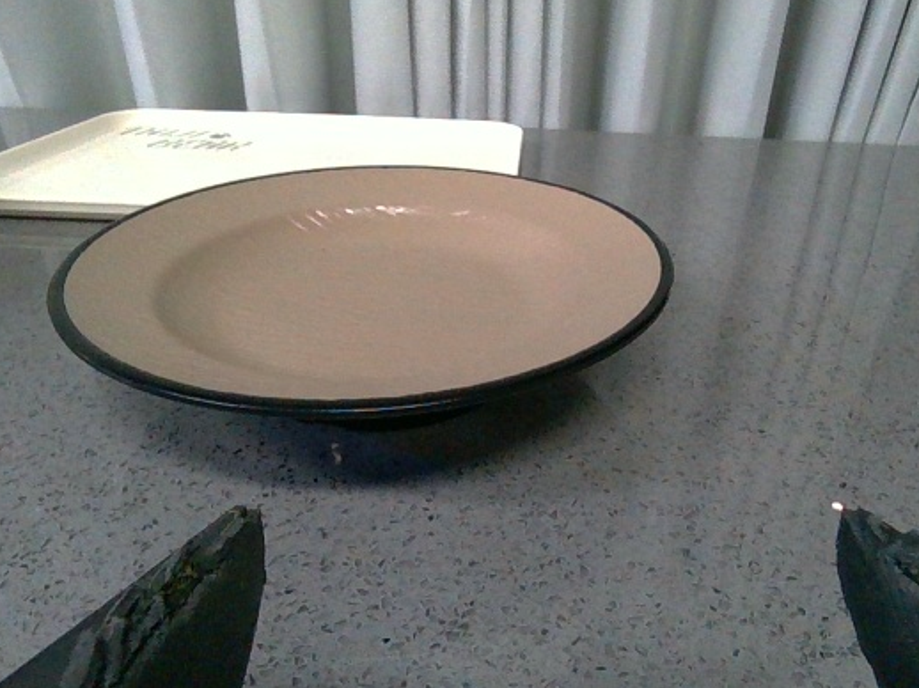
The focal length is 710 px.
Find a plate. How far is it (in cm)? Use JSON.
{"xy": [362, 282], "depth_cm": 31.8}
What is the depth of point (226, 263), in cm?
29.8
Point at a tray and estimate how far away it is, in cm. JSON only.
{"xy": [178, 149], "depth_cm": 59.3}
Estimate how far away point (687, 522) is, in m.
0.214
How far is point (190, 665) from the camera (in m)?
0.079
